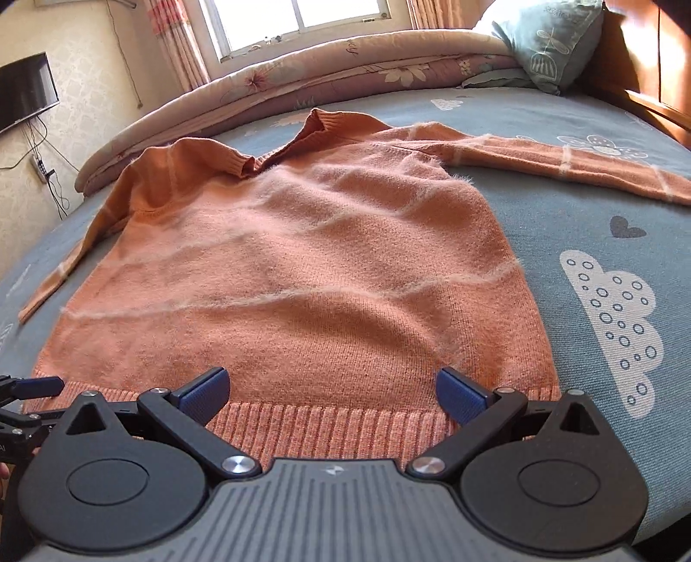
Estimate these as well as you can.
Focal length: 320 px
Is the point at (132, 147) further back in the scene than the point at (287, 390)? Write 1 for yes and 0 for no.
1

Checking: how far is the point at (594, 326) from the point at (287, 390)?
18.3 centimetres.

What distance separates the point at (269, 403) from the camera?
16.2 centimetres.

